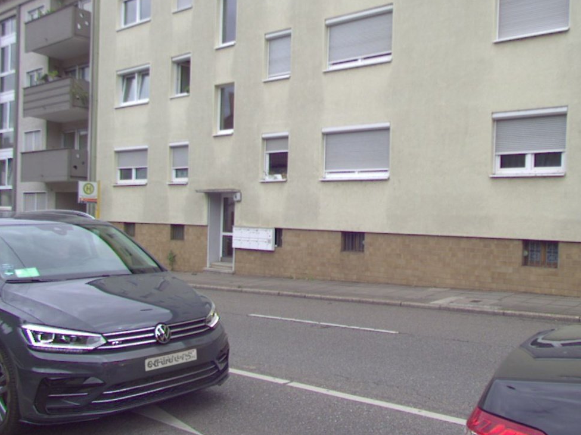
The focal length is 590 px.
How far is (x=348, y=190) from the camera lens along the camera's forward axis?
15.5 meters

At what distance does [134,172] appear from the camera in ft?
74.1

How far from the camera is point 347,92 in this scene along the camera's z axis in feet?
51.3

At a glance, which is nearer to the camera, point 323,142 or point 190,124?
point 323,142

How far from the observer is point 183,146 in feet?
66.8

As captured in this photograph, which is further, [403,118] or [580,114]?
[403,118]

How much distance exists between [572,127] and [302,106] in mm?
7415

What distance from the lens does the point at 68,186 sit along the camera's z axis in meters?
25.6

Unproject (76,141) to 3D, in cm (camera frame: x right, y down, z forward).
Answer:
(-932, -324, 2668)

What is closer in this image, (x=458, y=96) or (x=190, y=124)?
(x=458, y=96)

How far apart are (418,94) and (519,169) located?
10.1ft

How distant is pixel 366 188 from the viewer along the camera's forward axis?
15186mm

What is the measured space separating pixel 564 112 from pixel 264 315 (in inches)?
287

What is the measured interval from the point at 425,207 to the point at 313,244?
3652 millimetres

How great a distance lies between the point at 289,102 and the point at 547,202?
7.89 meters

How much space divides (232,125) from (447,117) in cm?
906

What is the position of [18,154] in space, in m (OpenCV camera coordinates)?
(-12.81, -2.90, 28.91)

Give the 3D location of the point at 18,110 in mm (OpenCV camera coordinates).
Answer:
(-12854, -4910, 28994)

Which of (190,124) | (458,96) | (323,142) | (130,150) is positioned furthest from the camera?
(130,150)

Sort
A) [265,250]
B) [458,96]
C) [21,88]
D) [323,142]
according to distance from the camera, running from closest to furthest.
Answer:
1. [458,96]
2. [323,142]
3. [265,250]
4. [21,88]

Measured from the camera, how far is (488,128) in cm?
1295

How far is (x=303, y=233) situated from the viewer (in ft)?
54.7

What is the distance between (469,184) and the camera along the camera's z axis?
521 inches
